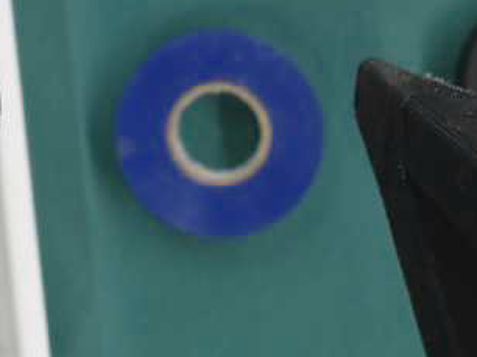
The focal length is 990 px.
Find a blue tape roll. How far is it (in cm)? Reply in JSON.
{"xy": [206, 201], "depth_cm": 35.9}
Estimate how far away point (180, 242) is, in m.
0.377
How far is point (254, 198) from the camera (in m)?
0.357
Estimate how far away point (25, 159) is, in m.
0.342
